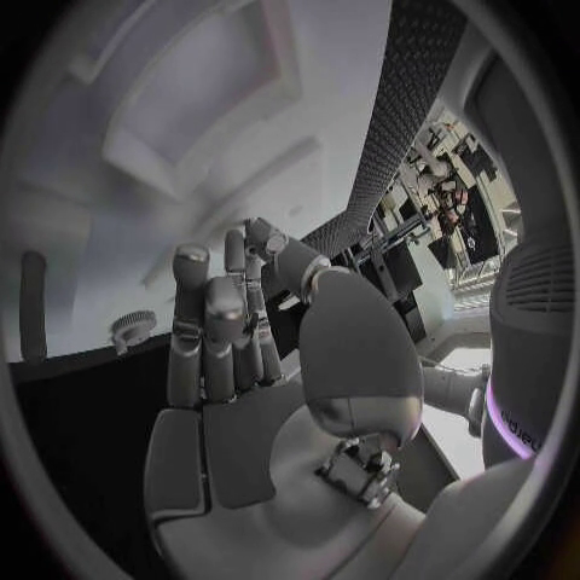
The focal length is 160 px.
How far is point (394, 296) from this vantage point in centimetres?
101.4

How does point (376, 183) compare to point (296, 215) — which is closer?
point (296, 215)

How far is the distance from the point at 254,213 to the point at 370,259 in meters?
1.17

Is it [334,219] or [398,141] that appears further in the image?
[334,219]

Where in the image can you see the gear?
[134,328]

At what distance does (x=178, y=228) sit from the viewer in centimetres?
9.7

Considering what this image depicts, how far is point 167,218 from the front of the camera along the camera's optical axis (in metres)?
0.08

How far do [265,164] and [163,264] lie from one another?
0.349 ft

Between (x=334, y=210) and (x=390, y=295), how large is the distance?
3.458ft

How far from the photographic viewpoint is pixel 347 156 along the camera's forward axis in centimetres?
12.4

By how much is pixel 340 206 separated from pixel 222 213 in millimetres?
175

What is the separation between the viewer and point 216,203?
0.327 ft

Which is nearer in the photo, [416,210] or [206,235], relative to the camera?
[206,235]

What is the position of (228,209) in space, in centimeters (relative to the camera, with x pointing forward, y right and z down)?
(11.0, -4.2, -4.7)

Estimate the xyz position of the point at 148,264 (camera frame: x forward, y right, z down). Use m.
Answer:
(0.103, -0.112, -0.016)

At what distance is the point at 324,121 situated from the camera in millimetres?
82

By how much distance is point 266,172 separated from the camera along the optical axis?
9.8 cm

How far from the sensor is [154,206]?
0.232 ft
